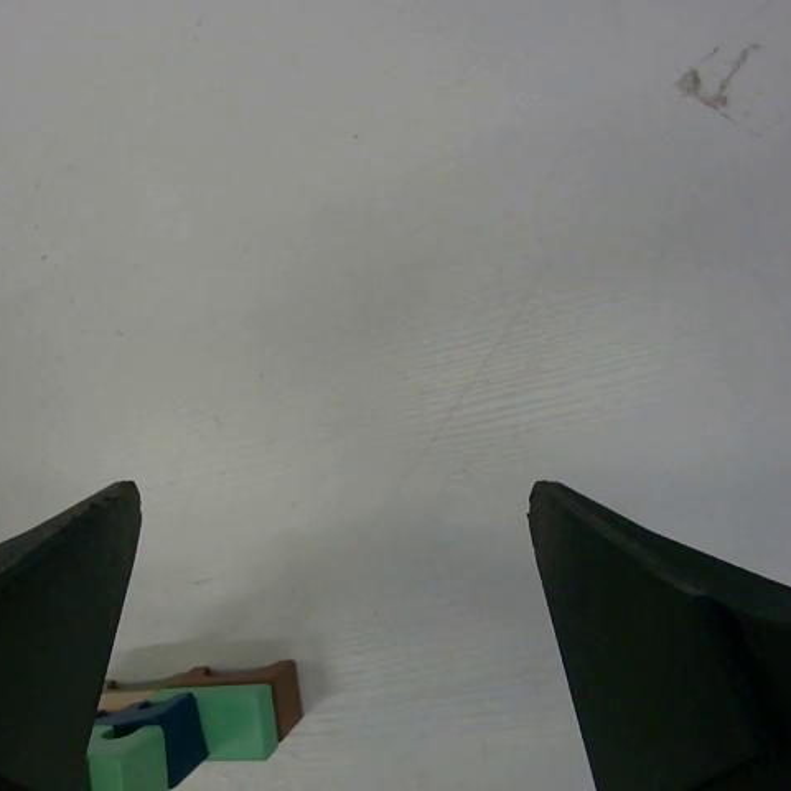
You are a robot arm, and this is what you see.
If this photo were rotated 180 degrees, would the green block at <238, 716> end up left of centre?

No

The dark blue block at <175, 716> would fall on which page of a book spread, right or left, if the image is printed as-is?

Left

